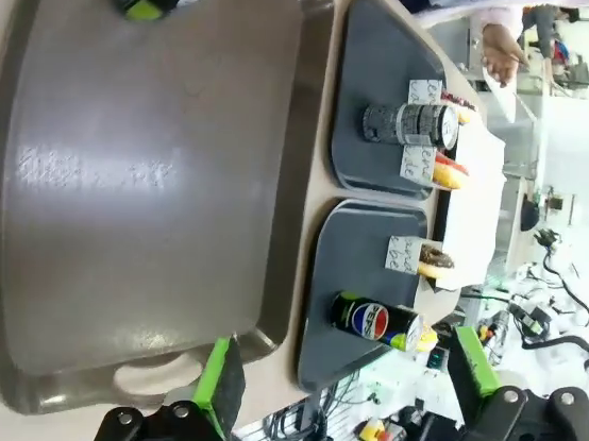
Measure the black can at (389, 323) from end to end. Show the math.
Physical size ≈ 11.9 cm
Opposite edges: (333, 305), (420, 334)
Apparent size = √((420 - 333)² + (334 - 305)²) = 92 px
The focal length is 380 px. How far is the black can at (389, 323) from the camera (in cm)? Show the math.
Distance = focal length · physical size / apparent size = 380 · 11.9 / 92 = 49.2 cm
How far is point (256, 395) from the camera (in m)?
0.414
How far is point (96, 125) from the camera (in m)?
0.217
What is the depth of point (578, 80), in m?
2.899
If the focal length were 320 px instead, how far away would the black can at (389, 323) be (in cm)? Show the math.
Distance = focal length · physical size / apparent size = 320 · 11.9 / 92 = 41.4 cm
